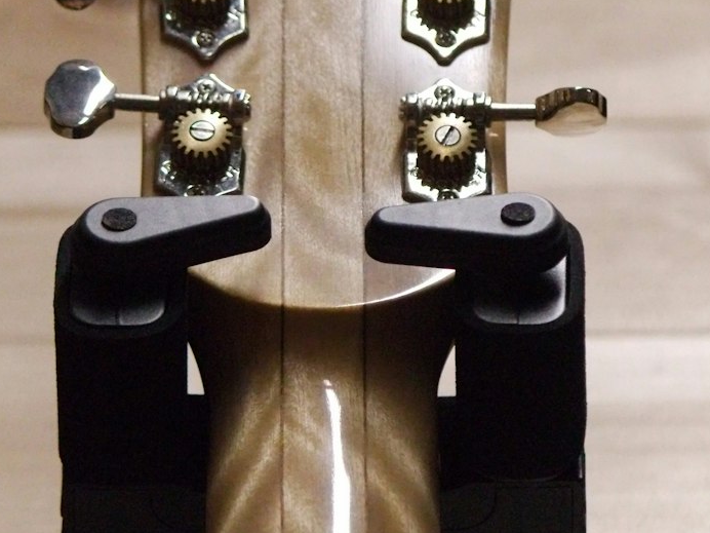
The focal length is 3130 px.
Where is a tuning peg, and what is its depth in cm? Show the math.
Pixel: (464, 131)
Edges: (402, 157), (602, 98)
Size in pixels = sqrt((602 - 402)**2 + (157 - 98)**2) = 209 px
Real size ~ 4.8 cm
Distance from the camera = focal length * real size / size in pixels = 3130 * 4.8 / 209 = 71.9 cm
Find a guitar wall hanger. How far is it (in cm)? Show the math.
Pixel: (170, 425)
Edges: (60, 397), (581, 397)
Size in pixels = 581 - 60 = 521 px
Real size ~ 11.7 cm
Distance from the camera = focal length * real size / size in pixels = 3130 * 11.7 / 521 = 70.3 cm
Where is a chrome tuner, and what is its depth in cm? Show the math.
Pixel: (182, 114)
Edges: (46, 85), (244, 156)
Size in pixels = sqrt((244 - 46)**2 + (156 - 85)**2) = 210 px
Real size ~ 4.8 cm
Distance from the camera = focal length * real size / size in pixels = 3130 * 4.8 / 210 = 71.5 cm
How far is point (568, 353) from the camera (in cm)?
69.4
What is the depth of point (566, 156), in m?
0.995
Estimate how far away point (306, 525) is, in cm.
67.7
